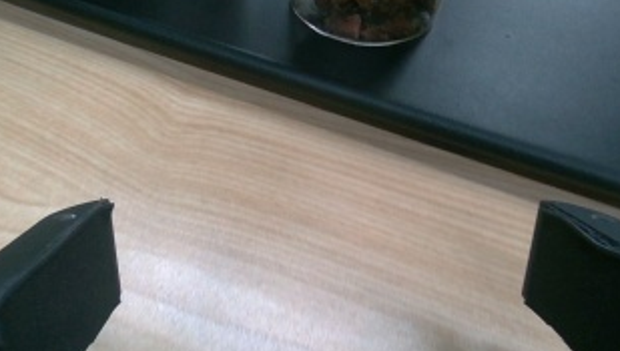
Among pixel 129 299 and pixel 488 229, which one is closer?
pixel 129 299

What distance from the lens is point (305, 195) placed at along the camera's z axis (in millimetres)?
139

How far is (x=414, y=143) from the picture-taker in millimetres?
156

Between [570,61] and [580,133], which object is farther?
[570,61]

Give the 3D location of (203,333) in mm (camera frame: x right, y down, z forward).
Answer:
(-27, 41, 110)

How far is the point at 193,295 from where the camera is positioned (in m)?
0.115

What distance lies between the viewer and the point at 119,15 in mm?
167

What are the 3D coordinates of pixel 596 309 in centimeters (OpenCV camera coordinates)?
(4.9, 2.3, 7.6)

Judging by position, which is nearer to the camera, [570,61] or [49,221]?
[49,221]

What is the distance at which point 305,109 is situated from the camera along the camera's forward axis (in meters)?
0.163

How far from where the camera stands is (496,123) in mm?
150

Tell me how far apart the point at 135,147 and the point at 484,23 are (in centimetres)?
15.0

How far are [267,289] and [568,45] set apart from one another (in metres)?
0.158

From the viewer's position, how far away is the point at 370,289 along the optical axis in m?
0.121

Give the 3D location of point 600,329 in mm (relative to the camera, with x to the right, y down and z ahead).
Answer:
(49, 26, 76)

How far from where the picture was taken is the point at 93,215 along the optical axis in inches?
2.96

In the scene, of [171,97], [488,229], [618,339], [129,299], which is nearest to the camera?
[618,339]

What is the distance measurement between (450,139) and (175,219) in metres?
0.091

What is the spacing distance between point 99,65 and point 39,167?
5.3cm

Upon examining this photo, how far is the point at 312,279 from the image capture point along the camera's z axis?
0.399 feet

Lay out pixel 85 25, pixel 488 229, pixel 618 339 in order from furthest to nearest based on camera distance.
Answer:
pixel 85 25
pixel 488 229
pixel 618 339

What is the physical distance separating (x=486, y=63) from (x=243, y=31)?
0.310ft

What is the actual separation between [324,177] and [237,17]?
8.1cm
